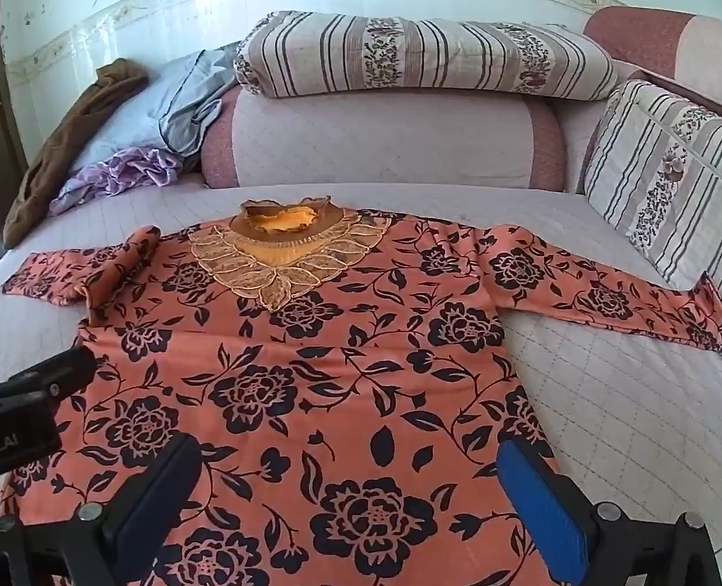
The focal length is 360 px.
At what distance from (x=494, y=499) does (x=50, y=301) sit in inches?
18.89

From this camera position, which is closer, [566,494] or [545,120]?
[566,494]

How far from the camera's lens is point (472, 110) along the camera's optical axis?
0.570 m

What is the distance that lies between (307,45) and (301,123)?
0.503 feet

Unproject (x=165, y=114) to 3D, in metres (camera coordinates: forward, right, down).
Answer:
(0.605, -0.405, -0.391)

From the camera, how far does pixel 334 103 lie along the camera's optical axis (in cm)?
57.4

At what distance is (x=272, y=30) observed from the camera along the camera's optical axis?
0.486 metres

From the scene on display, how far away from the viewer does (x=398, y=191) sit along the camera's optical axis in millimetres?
518

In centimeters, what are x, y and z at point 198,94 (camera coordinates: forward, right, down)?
(60.7, -33.1, -42.5)

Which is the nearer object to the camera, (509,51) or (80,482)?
(80,482)

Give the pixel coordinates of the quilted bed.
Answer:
(629, 396)

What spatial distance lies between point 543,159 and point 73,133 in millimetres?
1082

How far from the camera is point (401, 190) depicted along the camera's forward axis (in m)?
0.521

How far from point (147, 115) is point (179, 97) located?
3.49 inches

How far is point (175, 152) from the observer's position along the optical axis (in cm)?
63.3

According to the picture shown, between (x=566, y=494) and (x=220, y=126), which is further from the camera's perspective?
(x=220, y=126)

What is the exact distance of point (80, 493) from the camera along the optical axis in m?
0.142

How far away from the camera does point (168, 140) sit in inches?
24.11
